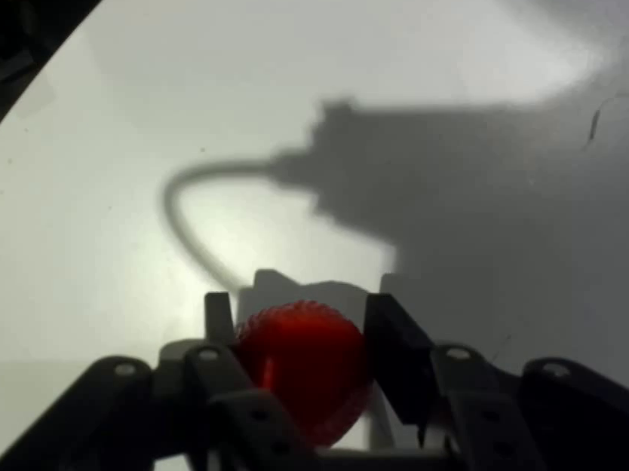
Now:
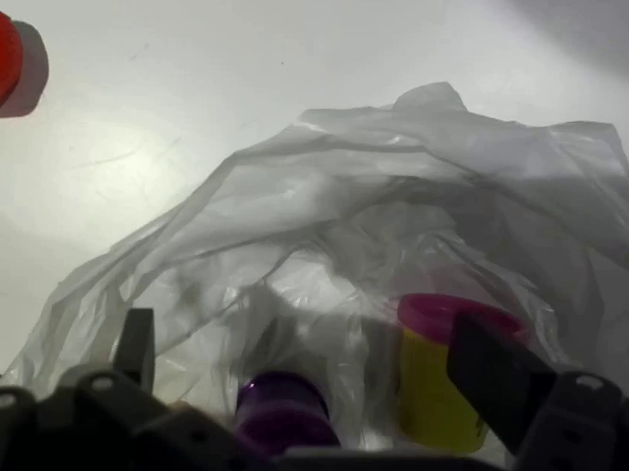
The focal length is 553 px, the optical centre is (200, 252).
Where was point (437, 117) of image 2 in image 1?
out of view
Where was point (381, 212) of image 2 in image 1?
out of view
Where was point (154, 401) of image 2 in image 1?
on the gripper
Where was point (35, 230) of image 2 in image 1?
out of view
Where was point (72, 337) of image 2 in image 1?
out of view
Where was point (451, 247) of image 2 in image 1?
out of view
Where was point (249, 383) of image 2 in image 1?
out of view
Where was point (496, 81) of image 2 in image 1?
out of view
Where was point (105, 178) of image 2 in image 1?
out of view
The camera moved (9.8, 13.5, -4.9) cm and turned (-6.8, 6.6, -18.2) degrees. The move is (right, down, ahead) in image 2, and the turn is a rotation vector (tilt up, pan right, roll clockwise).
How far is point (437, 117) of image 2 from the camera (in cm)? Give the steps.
Match in image 1: out of view, so can't triangulate
Estimated depth ≈ 19.3 cm
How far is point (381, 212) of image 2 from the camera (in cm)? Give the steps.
Match in image 1: out of view, so can't triangulate
Estimated depth ≈ 24.5 cm
